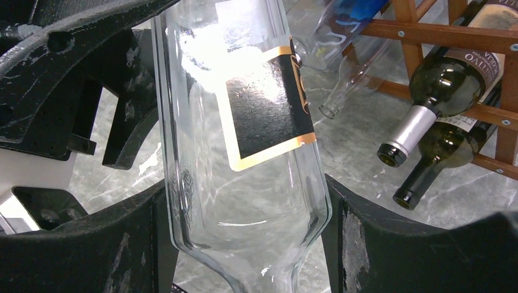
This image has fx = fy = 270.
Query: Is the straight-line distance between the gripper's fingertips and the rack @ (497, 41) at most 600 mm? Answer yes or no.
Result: Yes.
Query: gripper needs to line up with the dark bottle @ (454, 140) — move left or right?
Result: Right.
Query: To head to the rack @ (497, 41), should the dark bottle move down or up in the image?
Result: Up.
